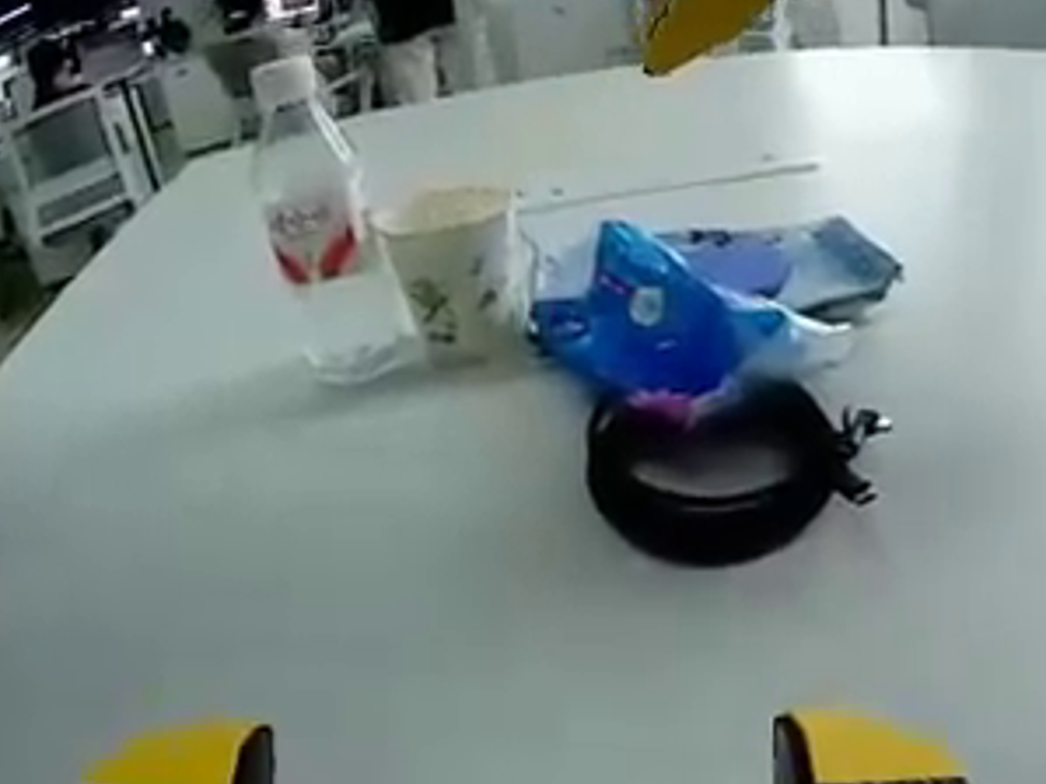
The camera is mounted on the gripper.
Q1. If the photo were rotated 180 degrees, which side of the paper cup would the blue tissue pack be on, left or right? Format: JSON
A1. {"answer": "left"}

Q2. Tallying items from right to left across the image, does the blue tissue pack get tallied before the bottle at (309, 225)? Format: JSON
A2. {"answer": "yes"}

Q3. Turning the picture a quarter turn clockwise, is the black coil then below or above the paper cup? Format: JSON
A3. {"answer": "below"}

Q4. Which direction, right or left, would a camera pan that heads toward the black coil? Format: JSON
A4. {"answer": "right"}

